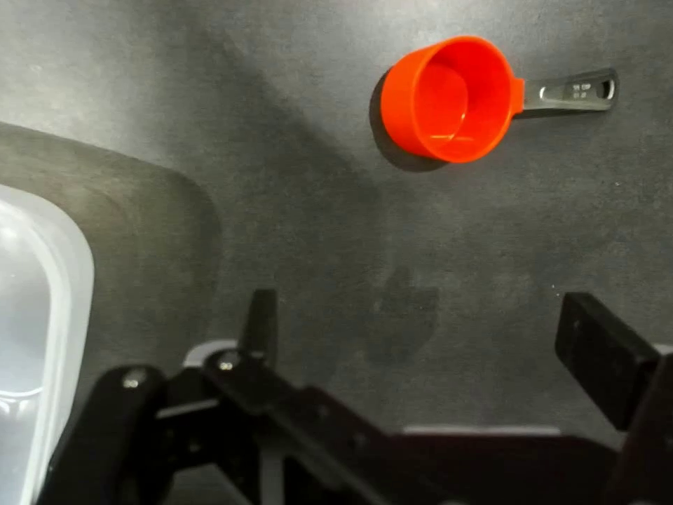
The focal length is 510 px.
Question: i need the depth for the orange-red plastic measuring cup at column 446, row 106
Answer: Approximately 26.0 centimetres.

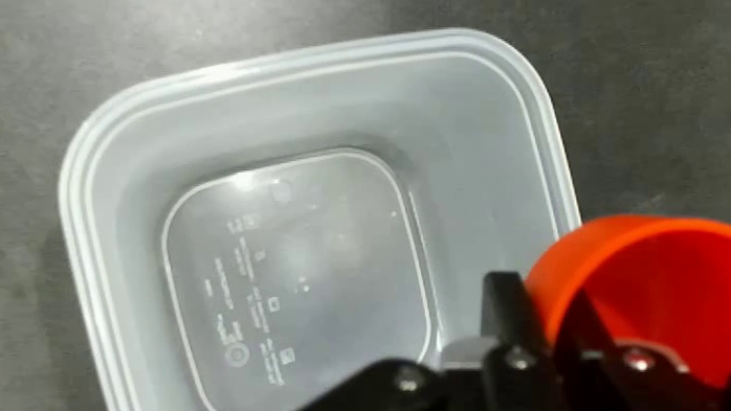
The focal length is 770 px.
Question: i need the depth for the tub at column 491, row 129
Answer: Approximately 29.7 centimetres.

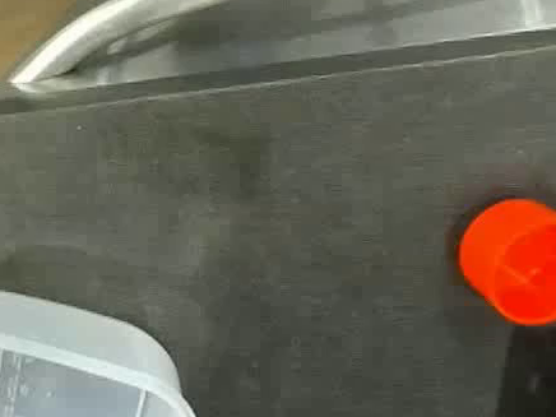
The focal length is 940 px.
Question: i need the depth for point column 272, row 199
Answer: Approximately 49.7 centimetres.

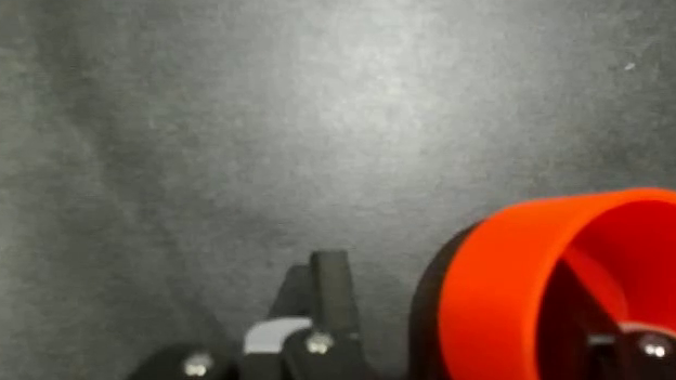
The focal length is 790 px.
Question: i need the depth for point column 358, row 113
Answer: Approximately 18.0 centimetres.

